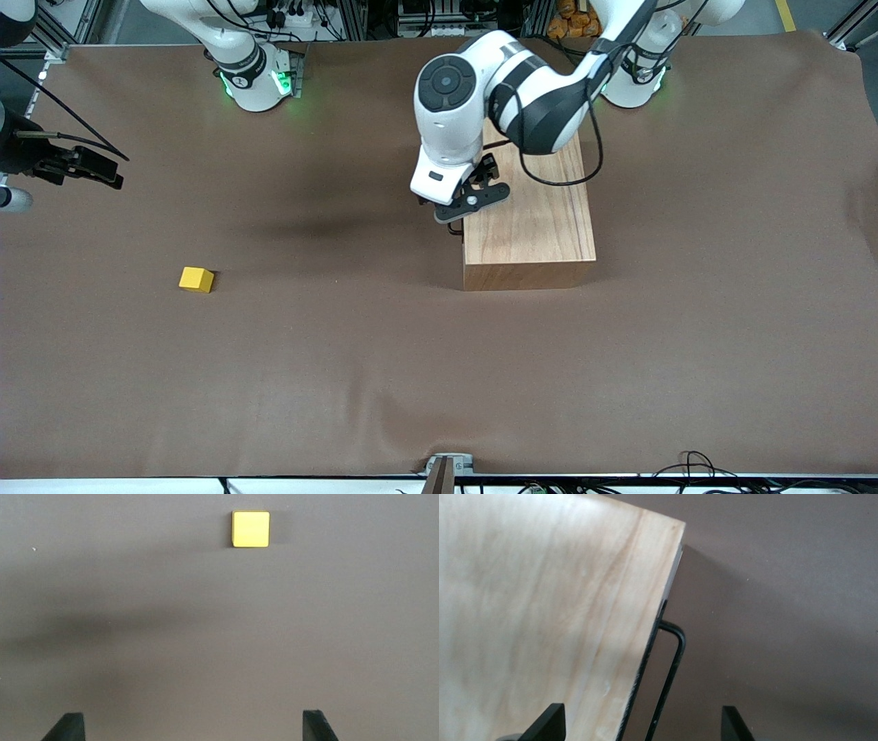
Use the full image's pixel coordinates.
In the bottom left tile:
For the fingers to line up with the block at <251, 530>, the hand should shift 6.3 centimeters right.
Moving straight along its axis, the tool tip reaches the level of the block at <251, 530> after 38.3 centimeters.
